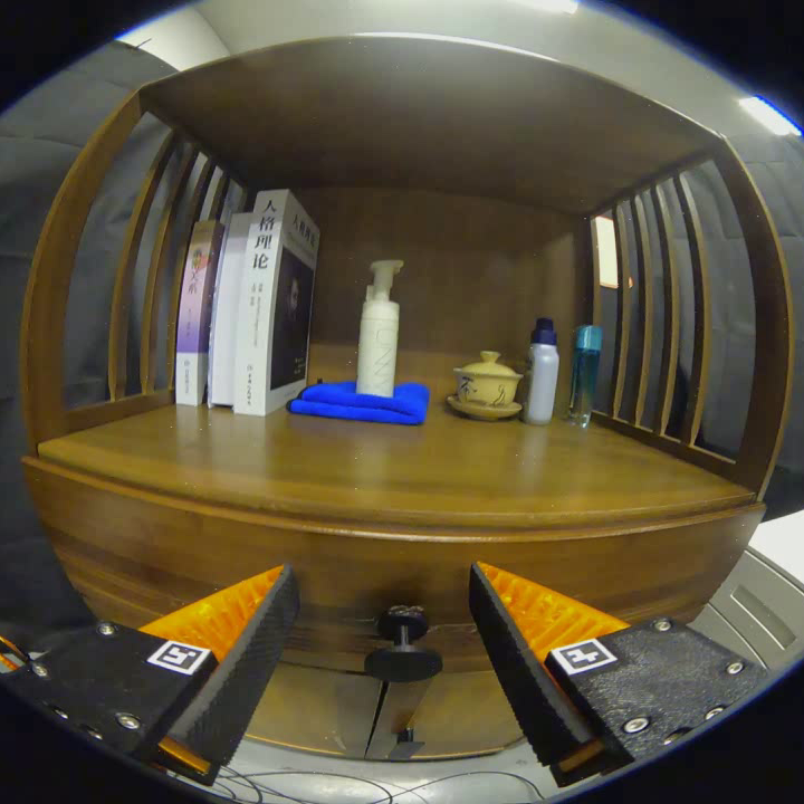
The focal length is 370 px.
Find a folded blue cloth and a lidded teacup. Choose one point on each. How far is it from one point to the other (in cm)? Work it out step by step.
Folded blue cloth: at (362, 402), depth: about 36.2 cm
Lidded teacup: at (487, 385), depth: about 38.9 cm
Difference across the image: about 13.7 cm
Depth difference = 38.9 - 36.2 = 2.7 cm
Straight-line distance = sqrt(difference across the image^2 + depth difference^2) = sqrt(13.7^2 + 2.7^2) = 14.0 cm
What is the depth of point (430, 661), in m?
0.118
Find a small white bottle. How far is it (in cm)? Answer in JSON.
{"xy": [542, 374], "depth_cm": 38.8}
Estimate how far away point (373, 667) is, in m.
0.120
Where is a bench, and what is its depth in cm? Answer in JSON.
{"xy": [373, 469], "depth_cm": 22.6}
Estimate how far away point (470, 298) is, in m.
0.484
